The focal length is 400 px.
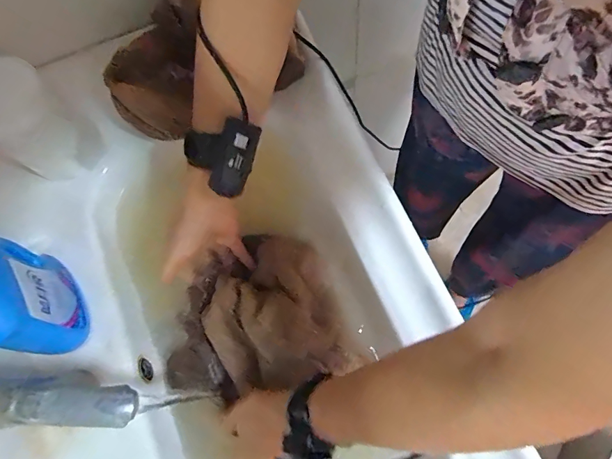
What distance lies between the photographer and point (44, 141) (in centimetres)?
49.1

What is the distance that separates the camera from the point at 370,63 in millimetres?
738

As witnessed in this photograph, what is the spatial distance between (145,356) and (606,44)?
0.502 m

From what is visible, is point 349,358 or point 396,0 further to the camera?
point 396,0

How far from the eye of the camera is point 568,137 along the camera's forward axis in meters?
0.326

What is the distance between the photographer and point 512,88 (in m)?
0.257

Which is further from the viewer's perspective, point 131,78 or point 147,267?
point 147,267

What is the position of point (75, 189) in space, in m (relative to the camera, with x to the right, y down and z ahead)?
(-0.291, -0.051, 0.516)

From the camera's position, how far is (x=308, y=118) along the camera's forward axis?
0.531 meters

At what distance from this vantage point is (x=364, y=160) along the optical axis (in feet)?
1.580

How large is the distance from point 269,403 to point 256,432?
0.029 m

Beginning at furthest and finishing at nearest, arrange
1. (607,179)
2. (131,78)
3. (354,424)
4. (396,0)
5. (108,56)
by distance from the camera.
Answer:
(396,0) → (108,56) → (131,78) → (607,179) → (354,424)

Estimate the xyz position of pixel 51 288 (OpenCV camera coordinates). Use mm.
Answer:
(-256, 60, 411)

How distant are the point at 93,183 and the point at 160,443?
329 millimetres

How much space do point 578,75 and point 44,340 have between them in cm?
50.9

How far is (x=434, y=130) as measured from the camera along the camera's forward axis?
52.5 cm

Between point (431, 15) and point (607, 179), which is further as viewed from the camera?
point (431, 15)

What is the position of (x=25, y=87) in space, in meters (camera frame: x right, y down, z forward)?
(-0.316, -0.160, 0.462)

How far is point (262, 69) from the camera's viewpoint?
0.388m

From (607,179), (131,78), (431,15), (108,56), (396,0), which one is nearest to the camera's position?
(607,179)

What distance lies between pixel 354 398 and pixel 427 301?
16.3 centimetres

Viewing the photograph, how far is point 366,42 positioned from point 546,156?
1.436 ft

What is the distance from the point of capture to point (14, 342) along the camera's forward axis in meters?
0.401
